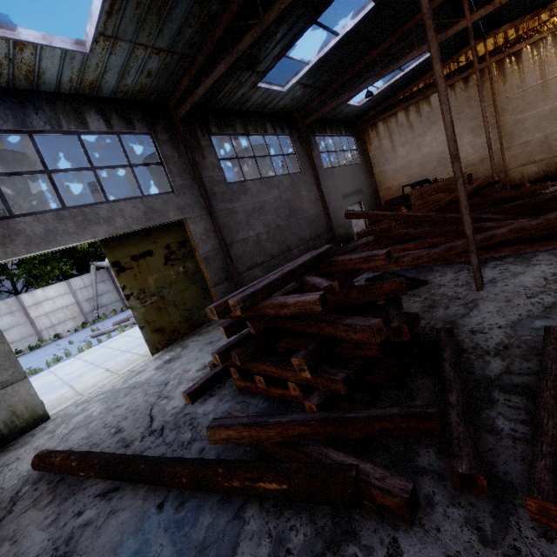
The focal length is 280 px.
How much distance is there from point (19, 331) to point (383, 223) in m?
23.8

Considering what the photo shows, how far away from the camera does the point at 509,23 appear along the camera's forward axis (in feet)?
48.5

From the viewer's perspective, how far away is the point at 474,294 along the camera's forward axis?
584 cm

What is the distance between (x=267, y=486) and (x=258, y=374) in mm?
1915

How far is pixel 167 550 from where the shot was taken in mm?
2807

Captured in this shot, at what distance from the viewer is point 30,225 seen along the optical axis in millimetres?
6898

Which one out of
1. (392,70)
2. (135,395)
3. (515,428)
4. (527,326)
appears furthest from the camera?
(392,70)

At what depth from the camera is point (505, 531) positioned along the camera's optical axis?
6.93 feet

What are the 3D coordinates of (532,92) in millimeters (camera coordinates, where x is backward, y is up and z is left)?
(-15289, 10201, -13927)

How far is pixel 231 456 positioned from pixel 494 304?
527 centimetres

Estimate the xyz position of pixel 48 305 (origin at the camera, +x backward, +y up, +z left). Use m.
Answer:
(-20.11, -1.92, 16.62)

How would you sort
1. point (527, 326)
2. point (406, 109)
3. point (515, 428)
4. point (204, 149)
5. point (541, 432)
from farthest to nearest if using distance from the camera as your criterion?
point (406, 109)
point (204, 149)
point (527, 326)
point (515, 428)
point (541, 432)

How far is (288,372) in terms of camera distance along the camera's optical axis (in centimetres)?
412

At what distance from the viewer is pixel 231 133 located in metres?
12.1

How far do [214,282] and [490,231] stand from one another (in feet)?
28.7

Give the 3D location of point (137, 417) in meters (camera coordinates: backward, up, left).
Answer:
(-5.53, -2.76, 2.81)

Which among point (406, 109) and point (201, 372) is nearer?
point (201, 372)

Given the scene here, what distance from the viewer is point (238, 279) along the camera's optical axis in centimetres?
1110

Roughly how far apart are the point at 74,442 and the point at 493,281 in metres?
9.25

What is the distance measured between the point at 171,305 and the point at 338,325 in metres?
7.28

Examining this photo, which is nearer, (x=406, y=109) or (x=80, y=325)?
(x=406, y=109)

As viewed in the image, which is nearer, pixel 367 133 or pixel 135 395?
pixel 135 395

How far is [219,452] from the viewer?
3.88 m
